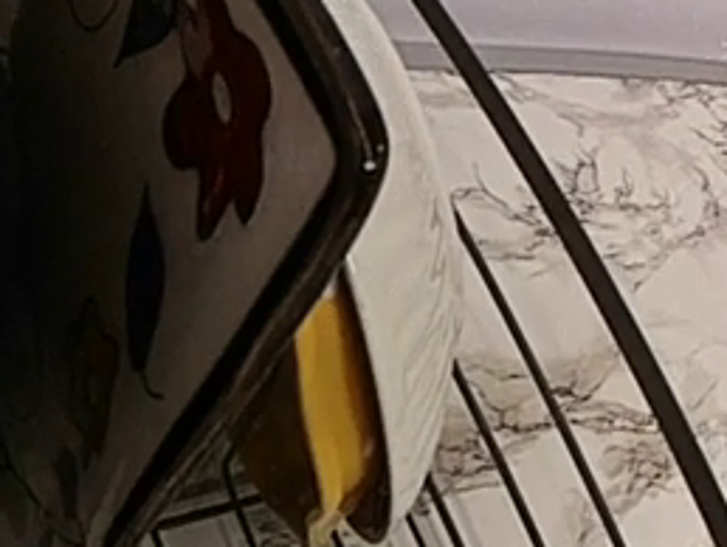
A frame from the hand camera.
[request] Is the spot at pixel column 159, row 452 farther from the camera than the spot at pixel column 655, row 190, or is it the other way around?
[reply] spot at pixel column 655, row 190
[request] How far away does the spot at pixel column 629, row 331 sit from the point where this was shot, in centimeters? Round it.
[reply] 29
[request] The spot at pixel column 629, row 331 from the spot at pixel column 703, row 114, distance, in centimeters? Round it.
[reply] 40
